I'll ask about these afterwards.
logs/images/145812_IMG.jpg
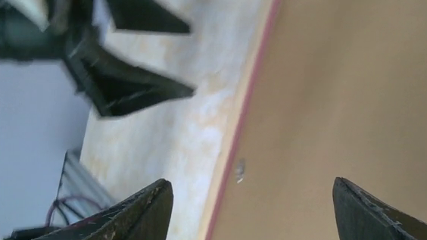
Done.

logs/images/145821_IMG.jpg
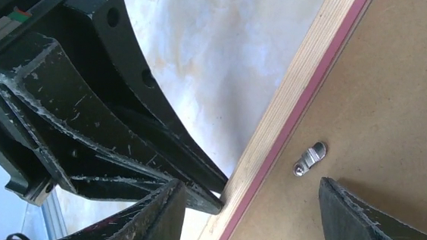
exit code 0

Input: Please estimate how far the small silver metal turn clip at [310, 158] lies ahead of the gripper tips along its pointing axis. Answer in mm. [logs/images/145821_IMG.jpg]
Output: about 15 mm
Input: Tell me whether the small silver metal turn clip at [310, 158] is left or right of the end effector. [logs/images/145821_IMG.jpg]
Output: right
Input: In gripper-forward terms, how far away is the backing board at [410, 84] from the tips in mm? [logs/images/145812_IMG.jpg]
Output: about 111 mm
